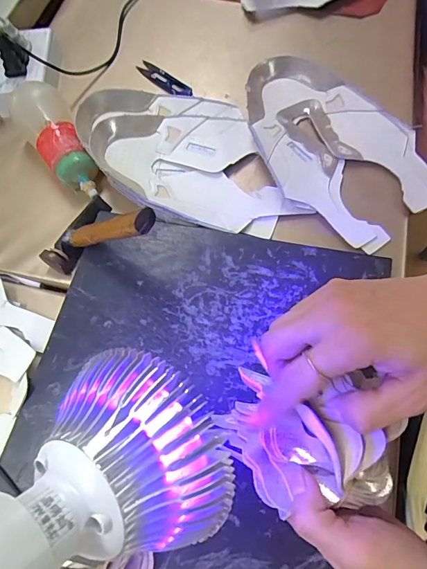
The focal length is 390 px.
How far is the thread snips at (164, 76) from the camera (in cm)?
52.5
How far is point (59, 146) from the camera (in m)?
0.430
